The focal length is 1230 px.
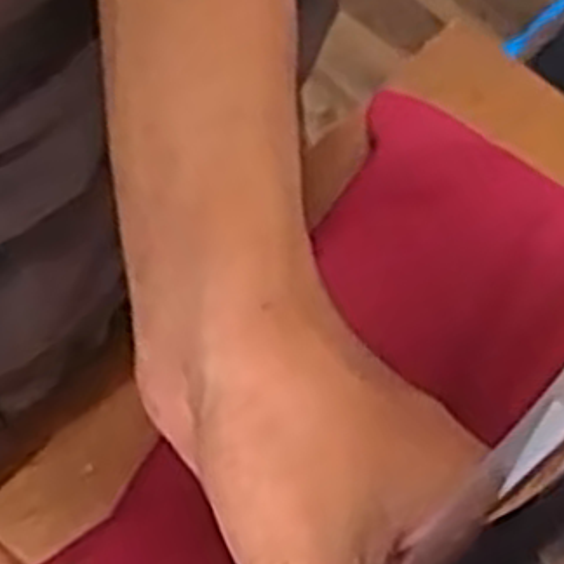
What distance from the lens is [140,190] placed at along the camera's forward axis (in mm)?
330

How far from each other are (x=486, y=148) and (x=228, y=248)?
41.1cm

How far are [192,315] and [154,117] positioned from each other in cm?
5.6

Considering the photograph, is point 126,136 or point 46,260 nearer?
point 126,136

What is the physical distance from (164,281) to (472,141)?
0.410m

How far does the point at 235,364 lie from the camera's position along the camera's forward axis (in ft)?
0.979

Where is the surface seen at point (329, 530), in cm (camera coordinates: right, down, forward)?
(1.2, 5.8, 29.6)

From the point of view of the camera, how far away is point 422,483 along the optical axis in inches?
12.41

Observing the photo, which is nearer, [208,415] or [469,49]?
[208,415]

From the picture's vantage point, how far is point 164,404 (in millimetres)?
328

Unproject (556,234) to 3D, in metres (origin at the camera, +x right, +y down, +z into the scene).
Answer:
(0.146, -0.025, 0.650)

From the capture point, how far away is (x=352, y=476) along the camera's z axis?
0.980 ft

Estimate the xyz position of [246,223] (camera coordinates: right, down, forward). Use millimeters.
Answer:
(-9, -14, 307)

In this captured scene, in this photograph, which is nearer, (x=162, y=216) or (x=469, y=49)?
(x=162, y=216)

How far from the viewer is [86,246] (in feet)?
1.458

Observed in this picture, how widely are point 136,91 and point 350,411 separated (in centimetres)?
10.4

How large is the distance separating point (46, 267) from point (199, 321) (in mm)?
148

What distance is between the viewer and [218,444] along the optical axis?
30.1 cm

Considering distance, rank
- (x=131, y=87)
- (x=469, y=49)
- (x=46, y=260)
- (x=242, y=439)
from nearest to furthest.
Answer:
(x=242, y=439), (x=131, y=87), (x=46, y=260), (x=469, y=49)

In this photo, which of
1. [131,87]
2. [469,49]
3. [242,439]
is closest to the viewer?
[242,439]

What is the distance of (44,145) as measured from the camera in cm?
37.9

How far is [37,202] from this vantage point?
383 millimetres
